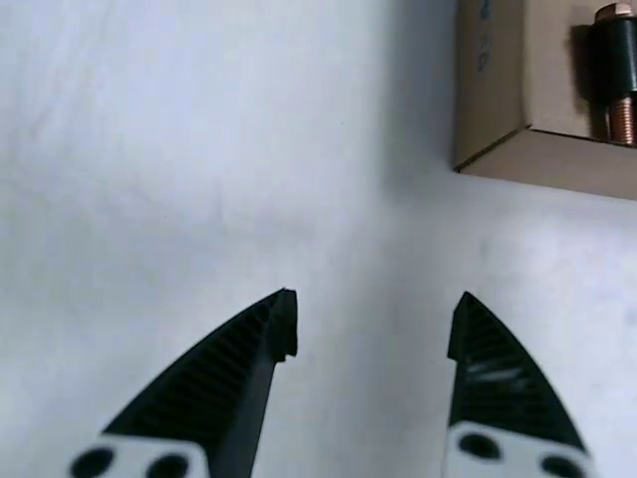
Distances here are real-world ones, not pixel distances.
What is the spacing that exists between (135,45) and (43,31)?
3.4 centimetres

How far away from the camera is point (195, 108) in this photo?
0.588 ft

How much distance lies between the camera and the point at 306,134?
0.186 m

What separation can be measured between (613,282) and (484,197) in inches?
2.79

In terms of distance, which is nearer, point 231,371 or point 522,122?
point 231,371

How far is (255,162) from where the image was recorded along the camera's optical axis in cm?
18.0

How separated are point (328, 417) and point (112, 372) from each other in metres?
0.081

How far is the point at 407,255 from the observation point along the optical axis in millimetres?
187

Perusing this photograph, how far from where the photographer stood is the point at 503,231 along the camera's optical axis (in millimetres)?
196

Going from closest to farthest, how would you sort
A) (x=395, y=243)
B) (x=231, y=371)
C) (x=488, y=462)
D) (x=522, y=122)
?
(x=488, y=462) → (x=231, y=371) → (x=522, y=122) → (x=395, y=243)

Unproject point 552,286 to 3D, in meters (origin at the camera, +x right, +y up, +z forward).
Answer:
(0.104, -0.023, 0.196)

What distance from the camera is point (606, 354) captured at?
0.197m

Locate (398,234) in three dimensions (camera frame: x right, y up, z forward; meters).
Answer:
(0.036, 0.000, 0.187)

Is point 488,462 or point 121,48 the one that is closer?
point 488,462

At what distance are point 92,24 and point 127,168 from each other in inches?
2.33

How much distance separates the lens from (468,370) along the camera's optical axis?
9.5 cm

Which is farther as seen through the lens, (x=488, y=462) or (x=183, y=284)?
(x=183, y=284)

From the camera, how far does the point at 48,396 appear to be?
157mm

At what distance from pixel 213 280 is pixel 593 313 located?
0.164 meters

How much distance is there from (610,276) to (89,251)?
0.218 meters

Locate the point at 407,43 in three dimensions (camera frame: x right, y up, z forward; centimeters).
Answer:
(4.2, 8.4, 20.1)

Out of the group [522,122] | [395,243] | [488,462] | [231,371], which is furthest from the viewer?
[395,243]

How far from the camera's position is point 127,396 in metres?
0.162
